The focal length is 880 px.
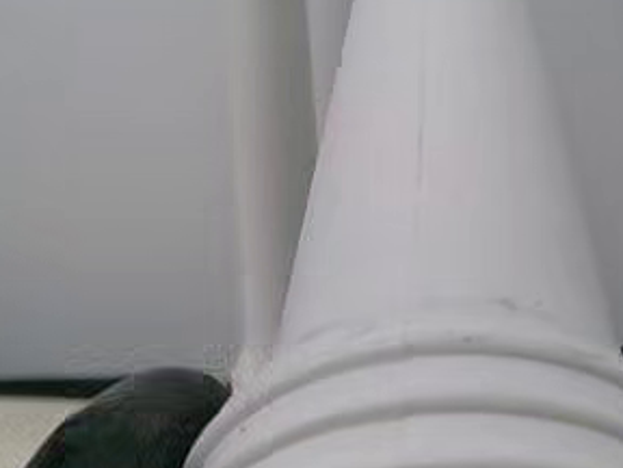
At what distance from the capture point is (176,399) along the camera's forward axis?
0.079m

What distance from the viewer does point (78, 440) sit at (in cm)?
7.3

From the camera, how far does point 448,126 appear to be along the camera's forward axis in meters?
0.083

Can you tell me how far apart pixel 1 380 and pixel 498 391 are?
1.537 ft

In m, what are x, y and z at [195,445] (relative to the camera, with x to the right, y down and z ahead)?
(-0.009, 0.017, 0.069)

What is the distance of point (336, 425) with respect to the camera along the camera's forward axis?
6.2 cm

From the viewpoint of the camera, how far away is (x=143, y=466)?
7.1cm

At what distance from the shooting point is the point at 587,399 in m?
0.062

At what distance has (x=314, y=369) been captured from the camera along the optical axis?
0.213 ft

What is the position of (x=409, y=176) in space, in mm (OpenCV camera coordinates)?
(9, -5, 79)

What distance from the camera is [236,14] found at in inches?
17.02

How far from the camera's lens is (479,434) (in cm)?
5.9

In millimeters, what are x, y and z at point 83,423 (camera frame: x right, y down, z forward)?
(-20, 16, 76)
